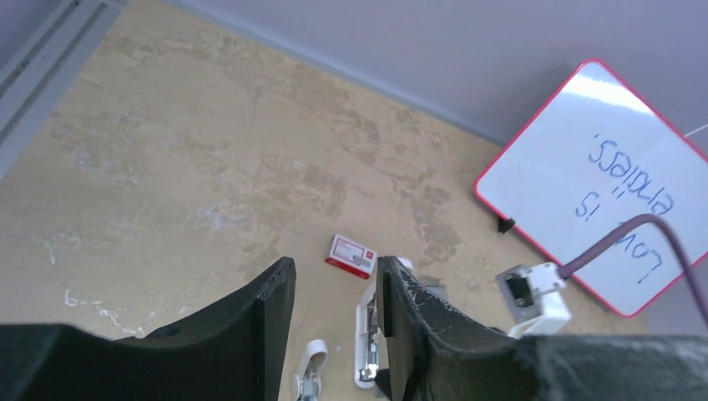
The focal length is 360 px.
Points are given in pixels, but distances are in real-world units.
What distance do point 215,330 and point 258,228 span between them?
1.389 feet

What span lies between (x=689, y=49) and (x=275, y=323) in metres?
0.82

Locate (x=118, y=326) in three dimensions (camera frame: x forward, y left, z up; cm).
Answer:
(37.1, 25.2, -12.8)

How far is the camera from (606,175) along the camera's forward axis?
2.066 feet

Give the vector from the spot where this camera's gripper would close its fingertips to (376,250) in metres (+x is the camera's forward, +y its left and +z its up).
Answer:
(0.400, -0.033, -0.046)

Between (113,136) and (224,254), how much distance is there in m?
0.21

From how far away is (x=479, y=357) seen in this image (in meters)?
0.04

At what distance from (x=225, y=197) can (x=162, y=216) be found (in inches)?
3.15

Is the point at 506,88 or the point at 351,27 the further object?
the point at 506,88

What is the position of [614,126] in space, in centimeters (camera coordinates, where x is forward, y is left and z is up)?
(60.9, -43.8, 13.2)

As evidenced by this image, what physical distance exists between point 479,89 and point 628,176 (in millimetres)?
309

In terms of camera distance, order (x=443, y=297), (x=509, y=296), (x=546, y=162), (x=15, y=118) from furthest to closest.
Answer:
(x=546, y=162) > (x=443, y=297) > (x=15, y=118) > (x=509, y=296)

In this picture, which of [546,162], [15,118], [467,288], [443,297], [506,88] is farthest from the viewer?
[506,88]

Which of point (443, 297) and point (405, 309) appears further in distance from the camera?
point (443, 297)

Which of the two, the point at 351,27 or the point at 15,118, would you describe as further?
the point at 351,27

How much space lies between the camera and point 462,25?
1.982ft

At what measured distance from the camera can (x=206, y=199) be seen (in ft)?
1.54

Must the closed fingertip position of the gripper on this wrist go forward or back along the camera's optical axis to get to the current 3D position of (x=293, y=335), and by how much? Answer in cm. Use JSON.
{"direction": "forward", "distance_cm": 29.5}

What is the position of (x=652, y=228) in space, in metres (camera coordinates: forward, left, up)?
(0.646, -0.534, -0.045)

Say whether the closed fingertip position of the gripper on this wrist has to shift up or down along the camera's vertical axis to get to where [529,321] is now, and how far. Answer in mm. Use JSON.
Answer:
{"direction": "down", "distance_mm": 58}

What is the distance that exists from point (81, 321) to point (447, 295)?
468mm

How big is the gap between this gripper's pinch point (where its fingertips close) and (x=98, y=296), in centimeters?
35.8

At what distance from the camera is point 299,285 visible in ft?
1.55

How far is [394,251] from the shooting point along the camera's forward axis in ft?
1.84

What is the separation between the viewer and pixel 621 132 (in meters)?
0.61

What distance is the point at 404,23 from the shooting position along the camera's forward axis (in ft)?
2.01

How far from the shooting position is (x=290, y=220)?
1.664 ft
